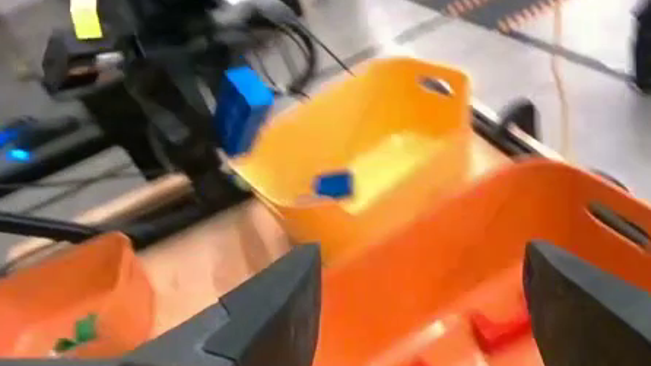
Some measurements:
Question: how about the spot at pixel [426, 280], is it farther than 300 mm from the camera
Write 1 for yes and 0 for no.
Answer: 1

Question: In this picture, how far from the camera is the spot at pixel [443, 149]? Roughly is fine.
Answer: around 542 mm

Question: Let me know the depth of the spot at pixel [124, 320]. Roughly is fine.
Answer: around 522 mm

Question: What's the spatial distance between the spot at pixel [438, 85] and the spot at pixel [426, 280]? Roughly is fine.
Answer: around 285 mm

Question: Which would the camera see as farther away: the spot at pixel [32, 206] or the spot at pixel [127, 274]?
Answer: the spot at pixel [32, 206]

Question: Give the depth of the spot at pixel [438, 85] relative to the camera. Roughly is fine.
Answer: around 598 mm

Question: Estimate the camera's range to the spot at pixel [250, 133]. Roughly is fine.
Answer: around 349 mm

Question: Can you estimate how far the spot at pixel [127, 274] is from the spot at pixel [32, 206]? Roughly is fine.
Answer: around 528 mm

